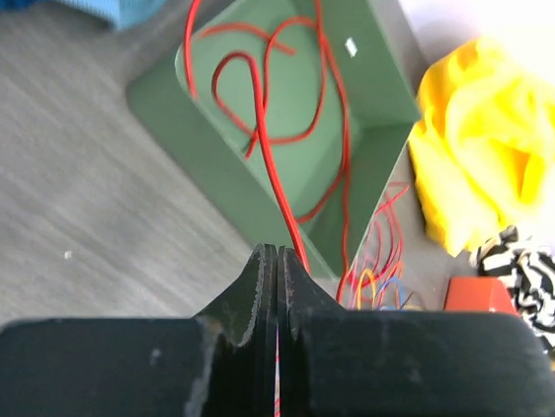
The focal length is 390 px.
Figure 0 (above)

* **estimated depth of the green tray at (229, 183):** 23.8 cm.
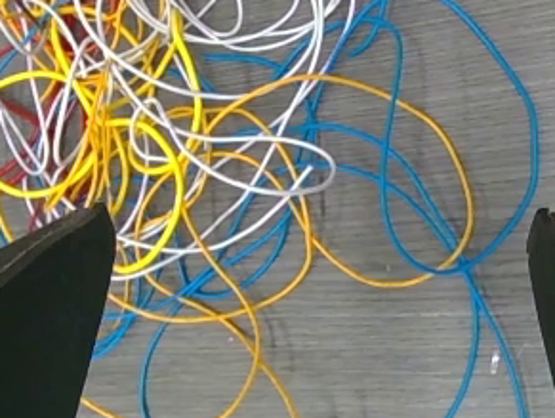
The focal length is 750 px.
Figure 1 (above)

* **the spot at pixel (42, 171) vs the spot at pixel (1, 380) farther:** The spot at pixel (42, 171).
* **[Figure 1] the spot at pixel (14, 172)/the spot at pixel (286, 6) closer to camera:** The spot at pixel (286, 6).
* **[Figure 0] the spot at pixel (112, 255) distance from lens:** 21.7 cm.
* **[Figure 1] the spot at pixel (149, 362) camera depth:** 34.2 cm.
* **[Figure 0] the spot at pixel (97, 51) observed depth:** 21.9 cm.
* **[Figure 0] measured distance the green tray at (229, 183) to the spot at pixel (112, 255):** 7.7 cm.
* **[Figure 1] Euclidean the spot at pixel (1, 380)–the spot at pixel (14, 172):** 28.4 cm.
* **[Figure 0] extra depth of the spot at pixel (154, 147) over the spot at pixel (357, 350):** 20.8 cm.
